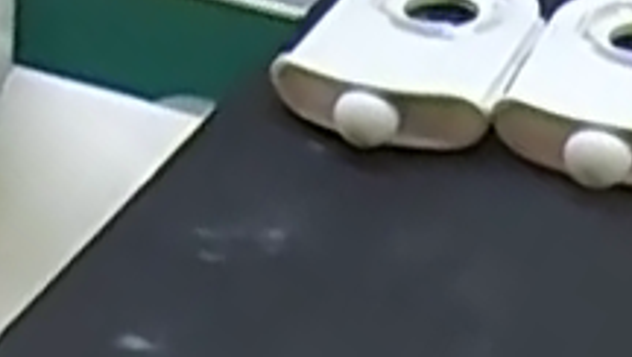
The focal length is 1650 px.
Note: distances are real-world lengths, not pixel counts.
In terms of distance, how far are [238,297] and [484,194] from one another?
70mm

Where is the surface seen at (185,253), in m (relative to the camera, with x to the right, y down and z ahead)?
(-0.032, 0.018, 0.402)

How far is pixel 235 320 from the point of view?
0.384 meters

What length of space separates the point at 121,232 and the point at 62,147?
0.095 meters

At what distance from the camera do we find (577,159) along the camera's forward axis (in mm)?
406

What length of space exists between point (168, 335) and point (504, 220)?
0.089 m

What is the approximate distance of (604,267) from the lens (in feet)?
1.282

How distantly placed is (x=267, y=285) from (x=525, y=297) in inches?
2.41

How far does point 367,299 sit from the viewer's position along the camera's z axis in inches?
15.30

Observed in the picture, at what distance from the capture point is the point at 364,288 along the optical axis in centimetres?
39.3

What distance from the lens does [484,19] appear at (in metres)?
0.463

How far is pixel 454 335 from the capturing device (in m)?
0.375

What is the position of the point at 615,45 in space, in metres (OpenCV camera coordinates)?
(0.081, -0.036, 0.446)

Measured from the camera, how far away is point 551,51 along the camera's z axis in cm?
44.3

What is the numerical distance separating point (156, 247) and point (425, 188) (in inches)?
2.78

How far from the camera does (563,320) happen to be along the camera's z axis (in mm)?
376

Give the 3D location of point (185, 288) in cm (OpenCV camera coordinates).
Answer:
(-3.1, 2.6, 39.2)
